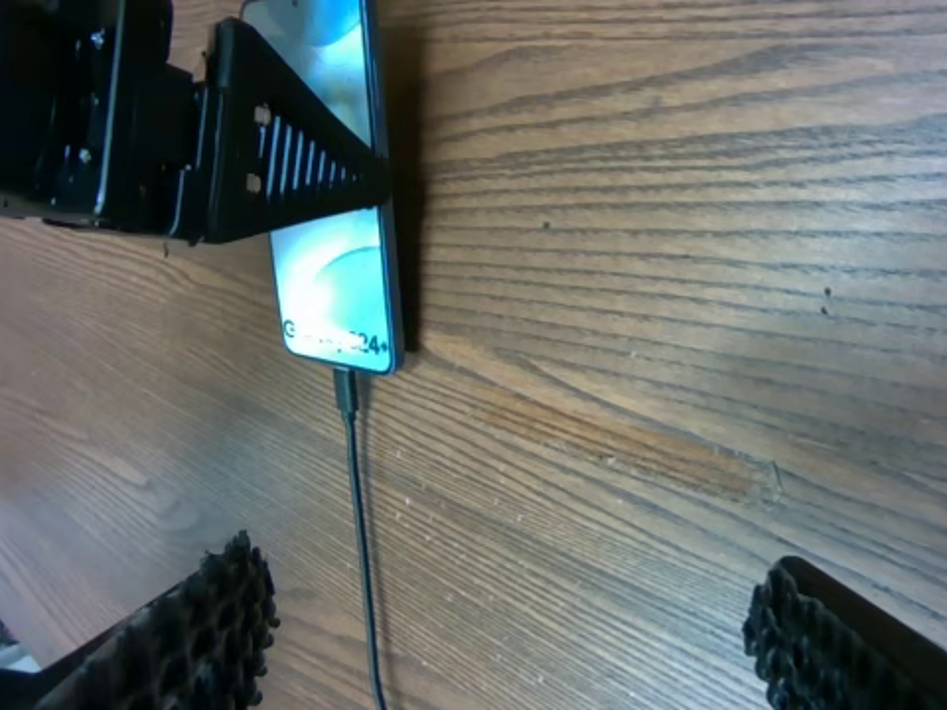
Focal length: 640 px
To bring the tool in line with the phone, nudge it left.
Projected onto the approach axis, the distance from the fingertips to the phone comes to 8 inches.
